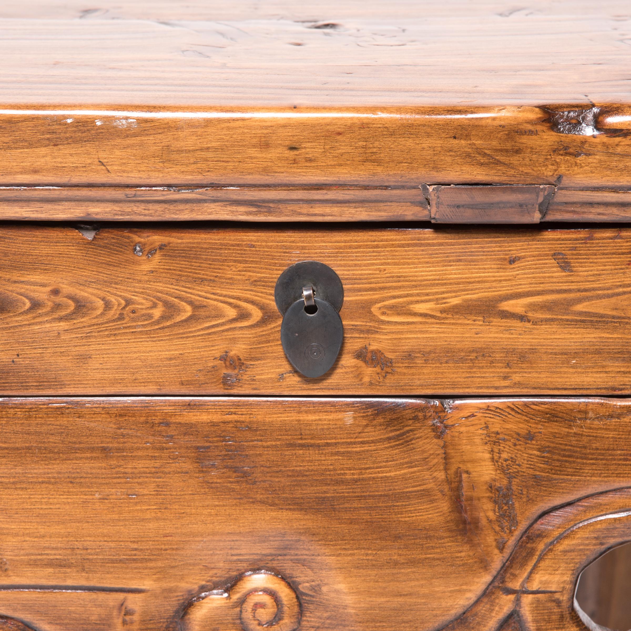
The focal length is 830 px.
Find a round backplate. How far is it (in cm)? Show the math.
Position in the image: (305, 278)
Edges: (276, 286), (341, 283)
Size in the image = √((341 − 276)² + (286 − 283)²) = 65 px
Real size ≈ 3.9 cm
Depth = focal length × real size ÷ size in the image = 830 × 3.9 ÷ 65 = 49.8 cm
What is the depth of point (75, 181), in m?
0.479
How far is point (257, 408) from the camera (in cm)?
51.0
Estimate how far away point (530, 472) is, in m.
0.512
